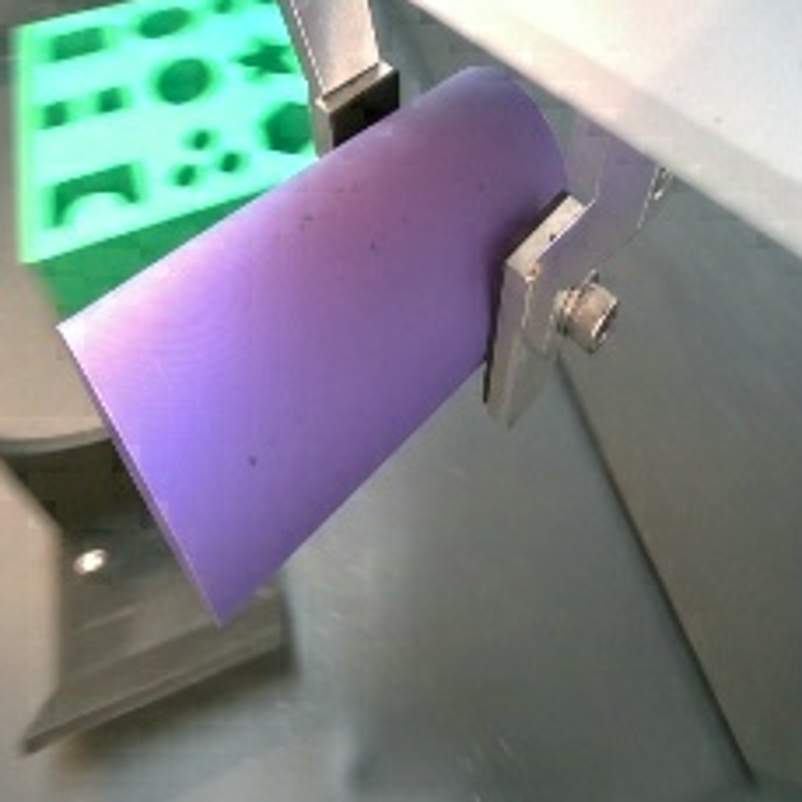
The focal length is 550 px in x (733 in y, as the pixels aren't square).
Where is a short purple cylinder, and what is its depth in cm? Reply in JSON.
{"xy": [253, 376], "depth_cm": 9.3}
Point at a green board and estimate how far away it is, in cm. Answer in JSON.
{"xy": [141, 124], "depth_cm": 40.5}
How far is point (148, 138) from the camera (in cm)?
39.8
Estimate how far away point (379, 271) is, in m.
0.105
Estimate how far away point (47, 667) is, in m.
0.286
